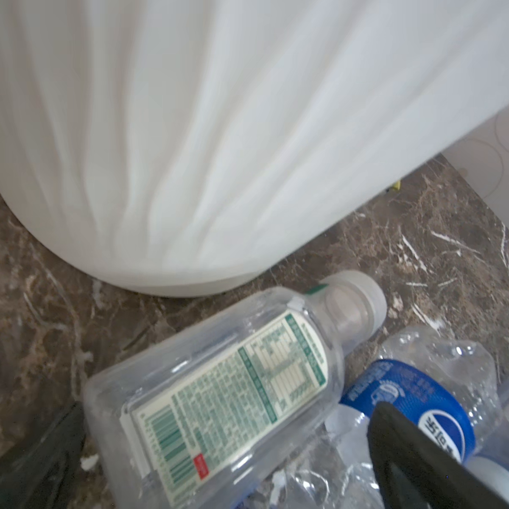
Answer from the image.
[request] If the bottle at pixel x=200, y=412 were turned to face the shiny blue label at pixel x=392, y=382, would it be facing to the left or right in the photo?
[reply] right
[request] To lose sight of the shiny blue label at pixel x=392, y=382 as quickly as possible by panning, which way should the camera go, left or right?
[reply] left
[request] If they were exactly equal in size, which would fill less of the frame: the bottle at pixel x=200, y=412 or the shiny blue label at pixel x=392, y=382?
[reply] the shiny blue label
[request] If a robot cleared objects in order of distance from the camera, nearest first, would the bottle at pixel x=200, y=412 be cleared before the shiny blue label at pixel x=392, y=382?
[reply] yes
